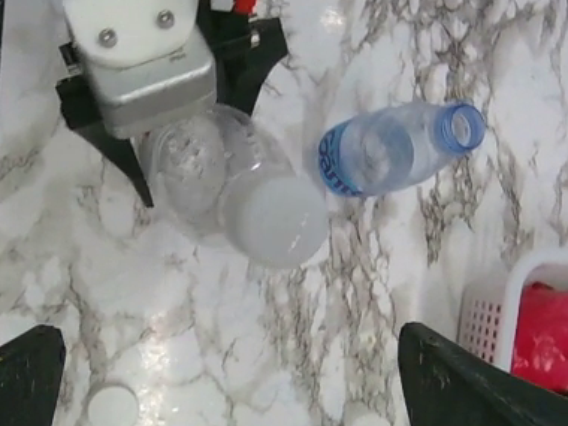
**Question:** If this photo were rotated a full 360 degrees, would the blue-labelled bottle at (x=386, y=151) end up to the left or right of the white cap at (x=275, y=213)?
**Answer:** Right

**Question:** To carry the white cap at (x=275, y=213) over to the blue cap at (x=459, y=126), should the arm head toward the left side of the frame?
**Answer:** No

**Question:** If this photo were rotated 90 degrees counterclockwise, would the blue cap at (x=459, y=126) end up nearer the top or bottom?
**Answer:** Top

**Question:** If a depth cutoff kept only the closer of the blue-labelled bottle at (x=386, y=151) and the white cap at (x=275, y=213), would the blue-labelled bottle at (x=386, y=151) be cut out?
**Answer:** Yes

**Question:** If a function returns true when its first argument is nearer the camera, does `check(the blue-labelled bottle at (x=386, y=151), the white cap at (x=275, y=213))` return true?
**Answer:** No

